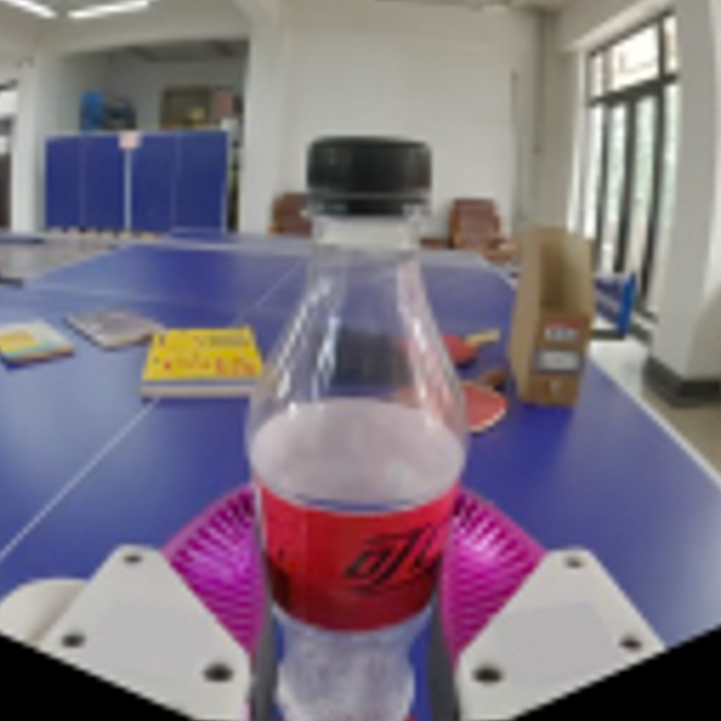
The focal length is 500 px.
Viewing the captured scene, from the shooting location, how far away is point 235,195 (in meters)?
6.24

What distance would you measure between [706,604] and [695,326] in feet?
9.22

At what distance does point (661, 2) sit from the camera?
2.86m

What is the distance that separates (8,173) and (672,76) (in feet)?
29.43

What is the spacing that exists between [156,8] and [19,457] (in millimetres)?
7256

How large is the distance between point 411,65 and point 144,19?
152.21 inches

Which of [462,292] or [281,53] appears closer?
[462,292]

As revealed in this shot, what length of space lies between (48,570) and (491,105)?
6.69m

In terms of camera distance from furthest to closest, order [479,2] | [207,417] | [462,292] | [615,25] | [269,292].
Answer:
[479,2] > [615,25] > [462,292] > [269,292] > [207,417]

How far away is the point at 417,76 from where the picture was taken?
18.350ft

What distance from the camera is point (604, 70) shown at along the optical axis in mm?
4537

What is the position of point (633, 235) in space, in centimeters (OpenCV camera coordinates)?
(271.7, -114.8, 428.3)

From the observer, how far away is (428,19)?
530.4 centimetres

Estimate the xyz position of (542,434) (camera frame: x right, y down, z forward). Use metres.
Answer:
(0.248, 0.107, 0.649)

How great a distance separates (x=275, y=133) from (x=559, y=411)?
583.4cm

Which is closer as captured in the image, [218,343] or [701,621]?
[701,621]

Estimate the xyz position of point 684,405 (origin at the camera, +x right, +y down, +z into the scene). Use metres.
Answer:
(1.945, 0.347, 2.531)

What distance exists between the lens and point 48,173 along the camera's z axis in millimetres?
5834

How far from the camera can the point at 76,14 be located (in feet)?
14.35

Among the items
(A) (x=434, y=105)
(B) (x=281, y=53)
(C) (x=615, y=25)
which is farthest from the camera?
(A) (x=434, y=105)

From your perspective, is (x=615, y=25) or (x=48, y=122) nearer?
(x=615, y=25)

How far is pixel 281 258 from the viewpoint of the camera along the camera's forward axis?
1.87 meters

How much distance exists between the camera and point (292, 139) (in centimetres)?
592.7
